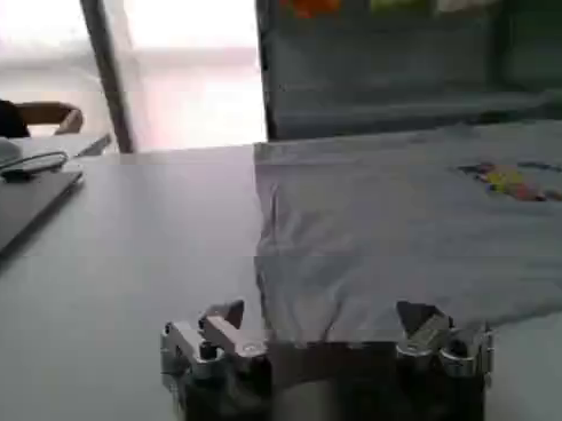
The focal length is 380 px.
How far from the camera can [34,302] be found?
0.995ft

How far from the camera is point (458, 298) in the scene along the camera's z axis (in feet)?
0.86

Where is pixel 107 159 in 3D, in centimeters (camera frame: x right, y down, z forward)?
(-29.7, -8.7, 66.0)

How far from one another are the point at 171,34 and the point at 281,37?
1.702 feet

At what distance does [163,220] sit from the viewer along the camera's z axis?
1.394 ft

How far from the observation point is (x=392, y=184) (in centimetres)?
46.7

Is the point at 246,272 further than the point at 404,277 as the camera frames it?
Yes

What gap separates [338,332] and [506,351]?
0.335 ft

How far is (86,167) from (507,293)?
0.62m

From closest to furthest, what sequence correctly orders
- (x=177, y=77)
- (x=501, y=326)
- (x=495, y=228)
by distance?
(x=501, y=326) → (x=495, y=228) → (x=177, y=77)

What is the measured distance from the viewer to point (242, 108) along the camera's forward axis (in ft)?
5.76

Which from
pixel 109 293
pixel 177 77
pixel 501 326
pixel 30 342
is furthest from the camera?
pixel 177 77

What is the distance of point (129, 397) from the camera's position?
0.705ft

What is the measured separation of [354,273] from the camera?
0.990 ft

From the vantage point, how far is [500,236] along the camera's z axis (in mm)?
334

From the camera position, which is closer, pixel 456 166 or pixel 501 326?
pixel 501 326

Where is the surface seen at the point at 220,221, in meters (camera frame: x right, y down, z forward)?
(-0.065, 0.012, 0.410)

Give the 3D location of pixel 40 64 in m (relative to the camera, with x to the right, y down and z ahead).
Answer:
(-1.063, -0.647, 1.720)

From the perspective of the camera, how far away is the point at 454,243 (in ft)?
1.08

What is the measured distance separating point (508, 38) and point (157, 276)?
163.7 cm

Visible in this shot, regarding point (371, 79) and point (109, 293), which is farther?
point (371, 79)

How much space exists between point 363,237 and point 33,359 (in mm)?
270

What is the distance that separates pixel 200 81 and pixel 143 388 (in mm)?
1667
